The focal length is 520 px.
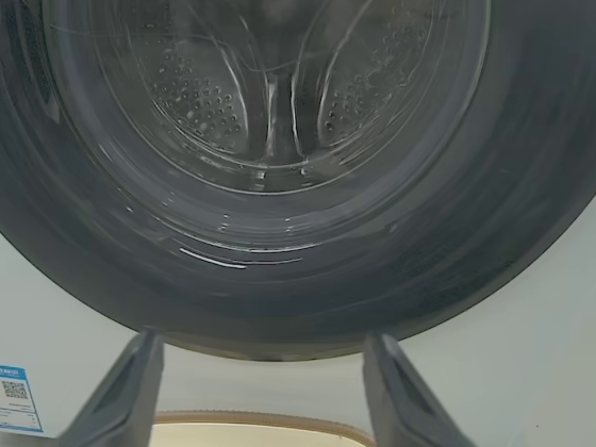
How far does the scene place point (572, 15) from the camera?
0.323 m

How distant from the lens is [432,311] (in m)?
0.397

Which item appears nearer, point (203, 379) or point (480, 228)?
point (480, 228)

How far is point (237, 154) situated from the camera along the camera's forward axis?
44.9 centimetres

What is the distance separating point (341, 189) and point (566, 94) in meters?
0.169

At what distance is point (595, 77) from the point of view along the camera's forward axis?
32.6 cm

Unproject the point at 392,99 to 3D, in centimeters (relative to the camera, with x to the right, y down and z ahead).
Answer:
(7.0, -9.2, 40.8)

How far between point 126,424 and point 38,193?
0.348m

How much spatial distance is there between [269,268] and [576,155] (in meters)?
0.220

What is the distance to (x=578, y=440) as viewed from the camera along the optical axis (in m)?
0.688

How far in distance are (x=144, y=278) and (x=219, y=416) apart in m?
0.171

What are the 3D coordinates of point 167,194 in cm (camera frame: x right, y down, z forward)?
(-10.7, -2.4, 43.2)

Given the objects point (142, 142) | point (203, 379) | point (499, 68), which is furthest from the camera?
point (203, 379)

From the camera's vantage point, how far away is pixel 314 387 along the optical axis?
1.652 feet

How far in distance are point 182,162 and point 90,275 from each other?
12.0cm

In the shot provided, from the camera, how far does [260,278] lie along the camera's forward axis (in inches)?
16.18

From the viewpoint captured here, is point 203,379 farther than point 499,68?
Yes

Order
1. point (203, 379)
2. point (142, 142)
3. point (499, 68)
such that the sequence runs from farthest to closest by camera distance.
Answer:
point (203, 379) → point (142, 142) → point (499, 68)

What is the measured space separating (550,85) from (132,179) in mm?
301

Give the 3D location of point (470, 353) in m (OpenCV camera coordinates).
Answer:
(0.156, 0.118, 0.477)

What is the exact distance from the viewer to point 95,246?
400 millimetres

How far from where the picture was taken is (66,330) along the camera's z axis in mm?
476
